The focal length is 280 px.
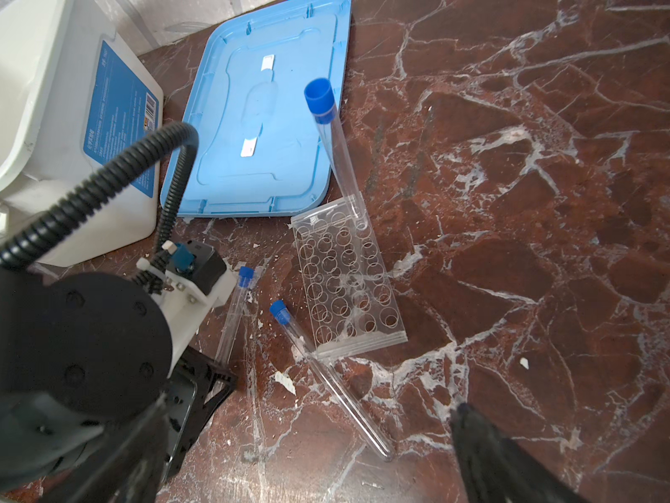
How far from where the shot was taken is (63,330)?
9.1 centimetres

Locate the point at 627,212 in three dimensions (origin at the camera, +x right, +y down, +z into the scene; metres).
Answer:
(0.232, -0.029, 0.254)

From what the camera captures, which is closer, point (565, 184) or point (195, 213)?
point (565, 184)

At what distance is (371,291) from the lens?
0.278 metres

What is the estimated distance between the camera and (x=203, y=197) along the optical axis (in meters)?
0.369

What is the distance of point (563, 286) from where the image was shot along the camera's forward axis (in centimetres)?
24.7

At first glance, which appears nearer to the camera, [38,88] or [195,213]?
[38,88]

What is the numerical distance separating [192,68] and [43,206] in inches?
13.48

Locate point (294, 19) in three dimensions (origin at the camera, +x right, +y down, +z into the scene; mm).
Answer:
(-64, -334, 433)

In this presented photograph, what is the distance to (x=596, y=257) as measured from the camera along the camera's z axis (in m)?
0.248

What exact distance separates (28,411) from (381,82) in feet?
1.311

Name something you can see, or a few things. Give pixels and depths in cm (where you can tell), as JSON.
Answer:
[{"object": "lid", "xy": [263, 110], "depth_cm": 39.0}, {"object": "leaning tube", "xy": [338, 160]}, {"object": "flat tube", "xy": [332, 382], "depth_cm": 26.3}, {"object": "rack", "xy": [344, 283], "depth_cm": 28.8}]

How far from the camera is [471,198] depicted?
0.941ft

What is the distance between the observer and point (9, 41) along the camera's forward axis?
0.367 meters

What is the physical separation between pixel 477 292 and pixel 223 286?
8.53 inches

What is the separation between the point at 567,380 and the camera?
22.7 cm

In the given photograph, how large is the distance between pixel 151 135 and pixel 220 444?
277 mm

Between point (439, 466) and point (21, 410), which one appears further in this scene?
point (439, 466)
